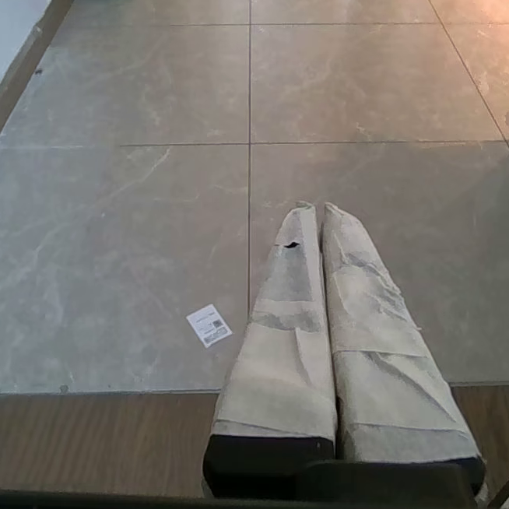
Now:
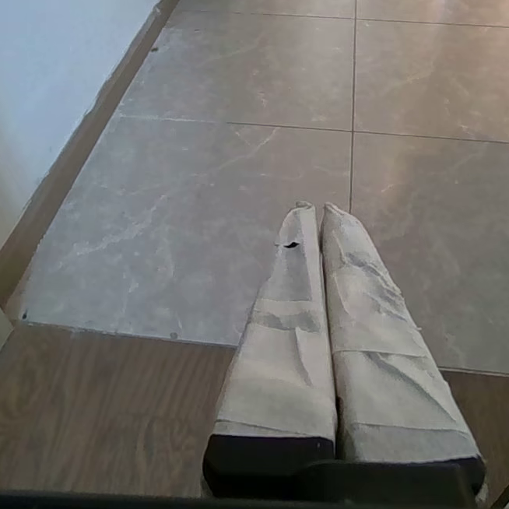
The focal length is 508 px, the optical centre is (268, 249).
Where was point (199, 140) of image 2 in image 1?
[88, 167]
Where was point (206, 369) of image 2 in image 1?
[100, 422]
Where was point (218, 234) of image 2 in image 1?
[110, 269]
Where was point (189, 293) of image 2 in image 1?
[80, 339]
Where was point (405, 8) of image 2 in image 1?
[300, 10]
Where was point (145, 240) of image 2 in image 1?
[30, 284]
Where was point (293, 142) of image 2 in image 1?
[189, 161]
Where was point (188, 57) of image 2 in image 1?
[75, 77]
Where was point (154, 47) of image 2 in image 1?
[38, 69]
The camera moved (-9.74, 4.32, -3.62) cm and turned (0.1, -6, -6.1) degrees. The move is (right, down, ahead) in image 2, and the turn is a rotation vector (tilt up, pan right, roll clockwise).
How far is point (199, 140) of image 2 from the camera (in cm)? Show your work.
Match in image 1: (88, 167)
Lens distortion: small
With the camera's turn undone = (88, 167) rotated by (-0.1, 6, 6.1) degrees = (155, 155)
Shift in x = 155 − 199 = -44 px
Pixels from centre = 155 − 268 = -113 px
Depth = (focal length × move right − pixels from centre × move ahead) / shift = (508 × (-9.74) − (-113) × (-3.62)) / (-44) = (-4947.92 − 409.06) / (-44) = -5356.98 / (-44) = 121.7 cm
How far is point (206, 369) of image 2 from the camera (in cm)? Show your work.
Match in image 1: (100, 422)
Lens distortion: small
With the camera's turn undone = (100, 422) rotated by (-0.1, 6, 6.1) degrees = (140, 402)
Shift in x = 140 − 206 = -66 px
Pixels from centre = 140 − 268 = -128 px
Depth = (focal length × move right − pixels from centre × move ahead) / shift = (508 × (-9.74) − (-128) × (-3.62)) / (-66) = (-4947.92 − 463.36) / (-66) = -5411.28 / (-66) = 82.0 cm
